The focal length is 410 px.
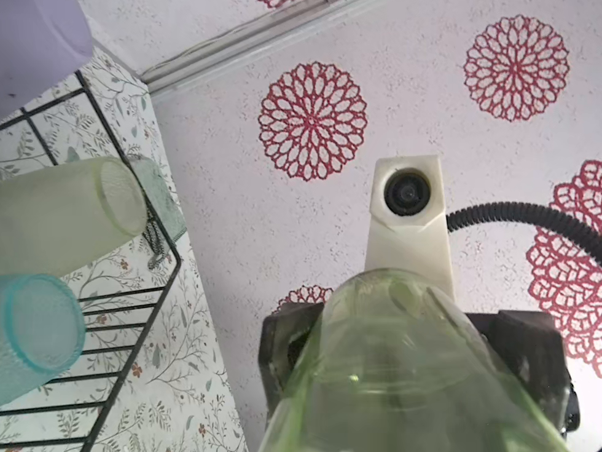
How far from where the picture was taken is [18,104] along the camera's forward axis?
282 mm

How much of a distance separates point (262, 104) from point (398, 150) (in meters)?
0.274

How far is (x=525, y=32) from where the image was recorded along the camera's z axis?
0.748 metres

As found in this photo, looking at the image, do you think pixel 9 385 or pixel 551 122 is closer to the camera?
pixel 9 385

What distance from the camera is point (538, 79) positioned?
0.739 metres

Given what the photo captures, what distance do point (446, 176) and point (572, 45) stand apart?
0.282 meters

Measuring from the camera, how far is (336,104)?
79.9 centimetres

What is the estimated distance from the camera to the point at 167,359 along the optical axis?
0.550 metres

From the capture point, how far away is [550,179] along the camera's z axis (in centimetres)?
72.4

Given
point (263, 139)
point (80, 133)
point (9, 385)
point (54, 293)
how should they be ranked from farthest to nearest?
point (263, 139)
point (80, 133)
point (54, 293)
point (9, 385)

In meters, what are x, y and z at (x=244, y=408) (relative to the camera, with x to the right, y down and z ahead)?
(-0.113, 0.338, 0.782)

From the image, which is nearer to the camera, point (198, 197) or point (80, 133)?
point (80, 133)

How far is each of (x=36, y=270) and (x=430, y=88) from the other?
2.254 feet

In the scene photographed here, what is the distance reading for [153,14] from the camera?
27.74 inches

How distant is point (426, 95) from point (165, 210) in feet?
1.623

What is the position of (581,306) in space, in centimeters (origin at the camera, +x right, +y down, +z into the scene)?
(47.6, 13.1, 70.0)

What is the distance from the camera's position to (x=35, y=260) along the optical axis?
28.7cm

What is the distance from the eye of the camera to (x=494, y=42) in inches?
29.74

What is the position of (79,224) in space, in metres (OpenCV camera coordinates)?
(-0.152, 0.000, 0.282)

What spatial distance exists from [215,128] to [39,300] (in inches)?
25.94

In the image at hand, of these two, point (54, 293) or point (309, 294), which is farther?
point (309, 294)

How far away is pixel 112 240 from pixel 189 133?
1.924ft

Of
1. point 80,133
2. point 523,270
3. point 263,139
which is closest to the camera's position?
point 80,133
